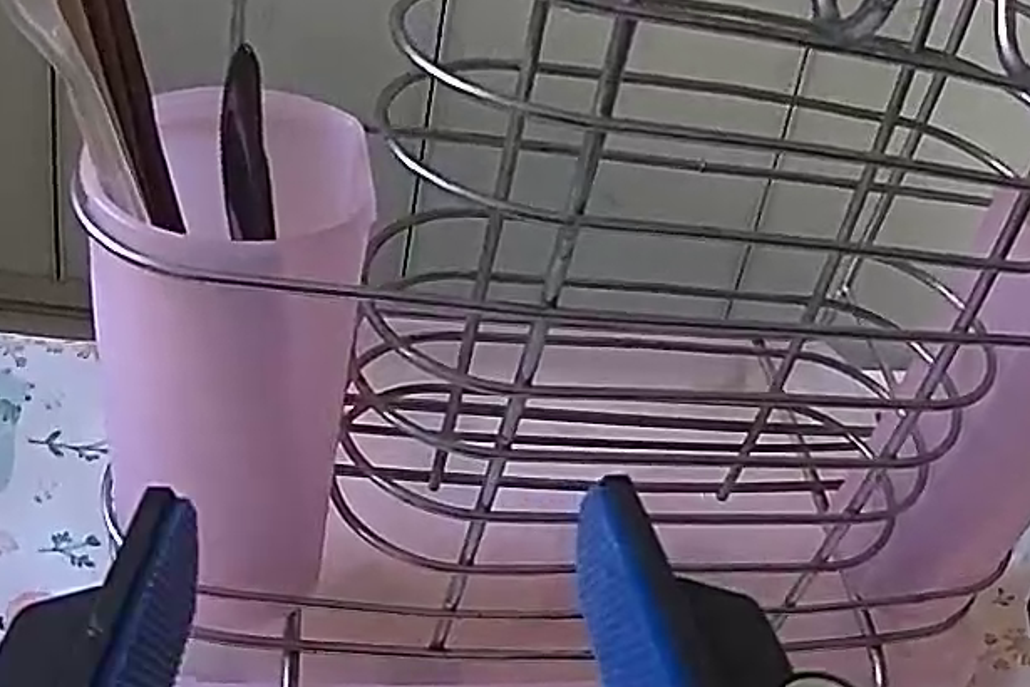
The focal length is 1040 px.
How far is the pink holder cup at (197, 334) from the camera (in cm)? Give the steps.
Physical size: about 5.2 cm
Opposite edges: (93, 321), (349, 353)
Size in pixels = sqrt((349 - 93)^2 + (353 - 321)^2) = 258 px
Distance from the camera = focal length * physical size / size in pixels = 1040 * 5.2 / 258 = 21.0 cm
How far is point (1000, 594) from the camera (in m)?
0.330
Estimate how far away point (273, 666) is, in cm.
25.0
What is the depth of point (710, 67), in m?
1.039
